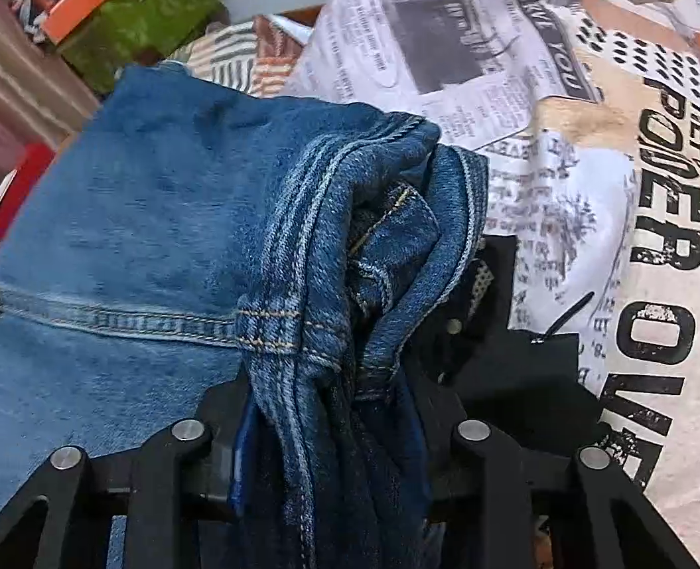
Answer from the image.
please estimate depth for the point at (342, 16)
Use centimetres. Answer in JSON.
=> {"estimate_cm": 24.1}
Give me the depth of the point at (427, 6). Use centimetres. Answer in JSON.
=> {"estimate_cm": 22.8}
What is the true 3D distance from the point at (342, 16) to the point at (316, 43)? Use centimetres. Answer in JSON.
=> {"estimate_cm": 2.8}
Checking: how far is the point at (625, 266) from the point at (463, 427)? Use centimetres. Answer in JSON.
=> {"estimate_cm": 11.2}
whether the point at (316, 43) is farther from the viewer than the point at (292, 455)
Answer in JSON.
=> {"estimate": true}
